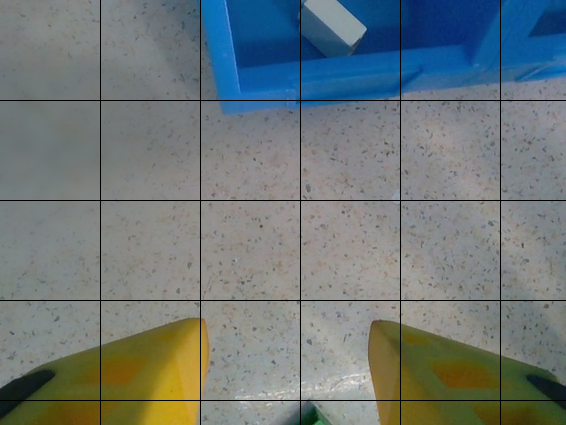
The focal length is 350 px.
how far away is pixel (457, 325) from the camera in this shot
24.5 centimetres.
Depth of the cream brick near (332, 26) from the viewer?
20.6 centimetres.
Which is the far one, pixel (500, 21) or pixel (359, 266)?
Pixel (359, 266).
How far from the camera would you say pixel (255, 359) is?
23.2 centimetres.
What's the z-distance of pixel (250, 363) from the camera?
23.2 centimetres.
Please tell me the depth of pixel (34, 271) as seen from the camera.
22.1 centimetres.
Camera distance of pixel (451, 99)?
24.7 centimetres.
